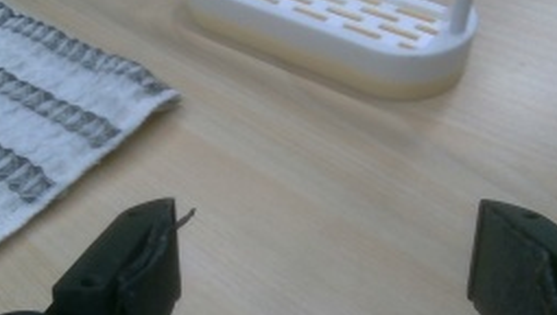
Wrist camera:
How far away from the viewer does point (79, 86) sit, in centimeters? 23.3 centimeters.
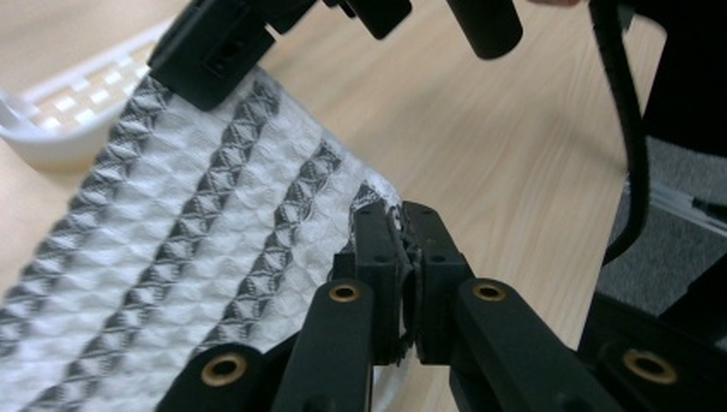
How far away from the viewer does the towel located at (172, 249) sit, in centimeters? 13.8 centimeters.
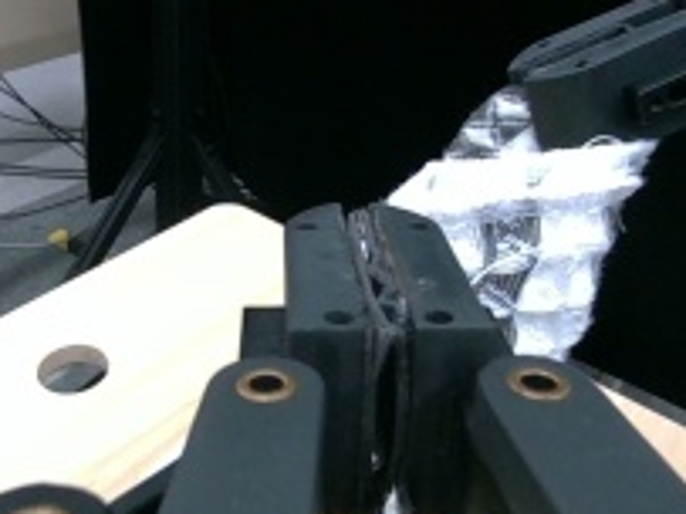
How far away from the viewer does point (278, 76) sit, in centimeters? 137.0 centimeters.
